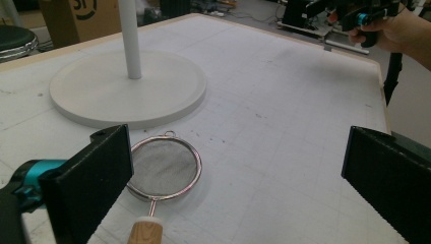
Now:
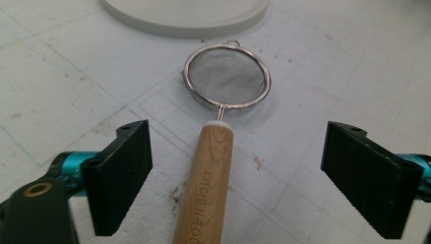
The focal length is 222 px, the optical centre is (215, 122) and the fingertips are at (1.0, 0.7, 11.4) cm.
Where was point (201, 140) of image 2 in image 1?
[130, 239]
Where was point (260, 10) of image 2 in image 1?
[198, 98]
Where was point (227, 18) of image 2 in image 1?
[167, 109]
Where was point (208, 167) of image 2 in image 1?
out of view
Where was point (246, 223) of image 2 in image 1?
out of view
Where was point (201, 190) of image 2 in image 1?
out of view
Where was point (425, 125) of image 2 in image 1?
[339, 189]
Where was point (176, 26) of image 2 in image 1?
[119, 121]
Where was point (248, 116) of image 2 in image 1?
[183, 202]
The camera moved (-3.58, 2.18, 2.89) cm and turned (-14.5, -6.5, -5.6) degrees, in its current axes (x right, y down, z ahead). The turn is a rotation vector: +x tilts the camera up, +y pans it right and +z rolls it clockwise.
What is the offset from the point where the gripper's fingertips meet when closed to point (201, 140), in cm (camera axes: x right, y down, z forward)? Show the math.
In image 1: (130, 239)
Lens distortion: small
Corrected for the turn = (130, 239) rotated by (14.5, 6.5, 5.6) degrees = (157, 165)
Shift in x = 157 - 201 = -44 px
Pixels from centre = 157 - 215 = -58 px
Depth = (focal length * move right - pixels from centre * move ahead) / shift = (222 * (-3.58) - (-58) * 2.89) / (-44) = (-794.76 - (-167.62)) / (-44) = -627.14 / (-44) = 14.3 cm
Right of the camera = (x - centre x) * depth / focal length = (201 - 215) * 14.3 / 222 = -0.9 cm
Down from the camera = (y - centre y) * depth / focal length = (140 - 122) * 14.3 / 222 = 1.2 cm
From the fingertips = (right, down, depth) - fingertips = (-0.9, 1.2, 14.3) - (1.0, 0.7, 11.4) = (-1.9, 0.5, 2.9) cm
Between the fingers? no
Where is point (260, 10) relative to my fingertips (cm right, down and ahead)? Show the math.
In image 1: (198, 98)
Lens distortion: small
Corrected for the turn = (198, 98) rotated by (14.5, 6.5, 5.6) degrees = (228, 38)
Shift in x = 228 - 260 = -32 px
Pixels from centre = 228 - 215 = 13 px
Depth = (focal length * move right - pixels from centre * move ahead) / shift = (222 * (-3.58) - 13 * 2.89) / (-32) = (-794.76 - 37.57) / (-32) = -832.33 / (-32) = 26.0 cm
Right of the camera = (x - centre x) * depth / focal length = (260 - 215) * 26.0 / 222 = 5.3 cm
Down from the camera = (y - centre y) * depth / focal length = (10 - 122) * 26.0 / 222 = -13.1 cm
From the fingertips = (right, down, depth) - fingertips = (5.3, -13.1, 26.0) - (1.0, 0.7, 11.4) = (4.3, -13.8, 14.6) cm
Between the fingers? no
